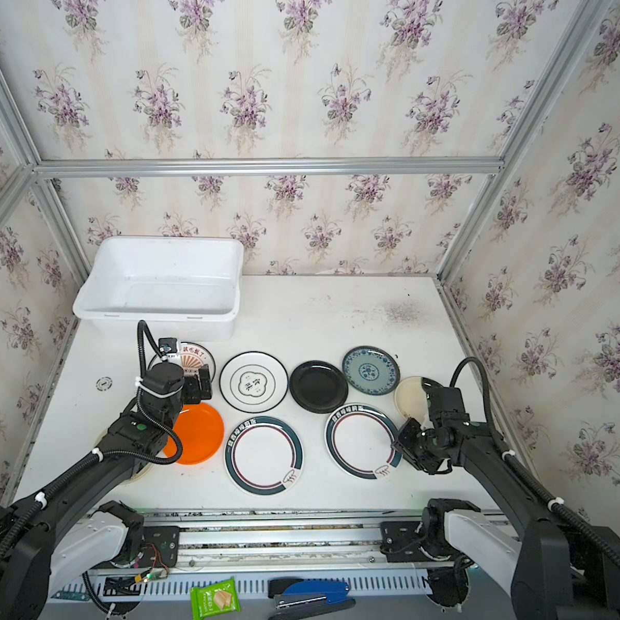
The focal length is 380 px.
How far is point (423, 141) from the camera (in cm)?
97.5
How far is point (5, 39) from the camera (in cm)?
82.2
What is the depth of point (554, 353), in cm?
86.4
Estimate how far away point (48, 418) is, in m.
0.92
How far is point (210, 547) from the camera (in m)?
0.75
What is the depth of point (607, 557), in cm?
40.7
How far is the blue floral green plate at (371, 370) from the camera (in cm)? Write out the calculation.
True size ≈ 15.3 cm
Edges: (345, 354), (397, 386)
Apparent size = √((397 - 345)² + (386 - 354)²) = 61 px
Distance = focal length · true size / apparent size = 380 · 15.3 / 61 = 95.3 cm
